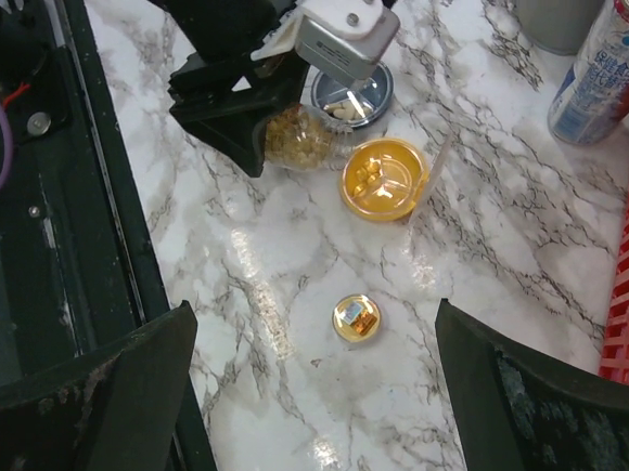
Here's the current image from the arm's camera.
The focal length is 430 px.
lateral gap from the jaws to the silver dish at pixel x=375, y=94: right: 1.9 inches
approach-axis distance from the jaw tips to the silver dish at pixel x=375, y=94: 10.9 inches
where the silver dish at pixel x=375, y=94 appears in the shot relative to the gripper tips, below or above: above
